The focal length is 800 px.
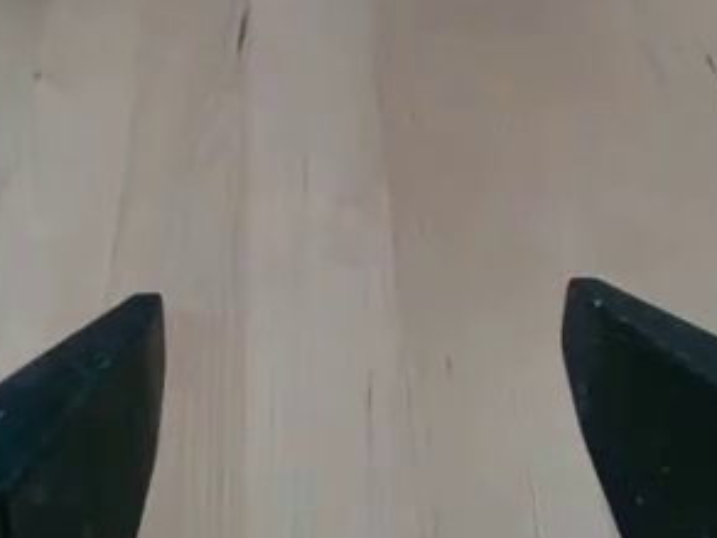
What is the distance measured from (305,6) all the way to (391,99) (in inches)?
2.42

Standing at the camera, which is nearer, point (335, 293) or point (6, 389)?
point (6, 389)

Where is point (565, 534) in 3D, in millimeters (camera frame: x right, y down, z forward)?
(50, 64, 209)

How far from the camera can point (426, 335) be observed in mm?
238

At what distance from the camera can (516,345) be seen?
0.234 metres

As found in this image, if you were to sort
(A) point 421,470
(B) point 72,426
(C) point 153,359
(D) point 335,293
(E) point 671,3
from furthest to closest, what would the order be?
(E) point 671,3 > (D) point 335,293 > (A) point 421,470 > (C) point 153,359 > (B) point 72,426

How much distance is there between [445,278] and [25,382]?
0.586ft

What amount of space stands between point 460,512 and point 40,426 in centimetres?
16.1

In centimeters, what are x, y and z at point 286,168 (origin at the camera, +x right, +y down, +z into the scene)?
(-2.5, -3.5, 27.3)

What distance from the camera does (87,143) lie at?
28.9 centimetres

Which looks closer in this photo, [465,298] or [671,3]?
[465,298]

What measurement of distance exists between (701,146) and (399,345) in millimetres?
114

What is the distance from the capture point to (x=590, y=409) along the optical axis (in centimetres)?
10.1

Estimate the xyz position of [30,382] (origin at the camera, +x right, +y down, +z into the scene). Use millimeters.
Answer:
(-33, 11, 78)

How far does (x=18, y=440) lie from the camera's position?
66mm

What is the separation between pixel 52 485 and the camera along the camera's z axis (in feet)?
0.227

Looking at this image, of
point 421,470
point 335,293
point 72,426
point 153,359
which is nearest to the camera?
point 72,426

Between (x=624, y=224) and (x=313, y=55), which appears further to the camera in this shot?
(x=313, y=55)

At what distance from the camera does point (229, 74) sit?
298 mm

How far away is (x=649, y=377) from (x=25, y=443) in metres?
0.062

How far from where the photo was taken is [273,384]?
23.5 cm

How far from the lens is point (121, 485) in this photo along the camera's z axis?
88 millimetres
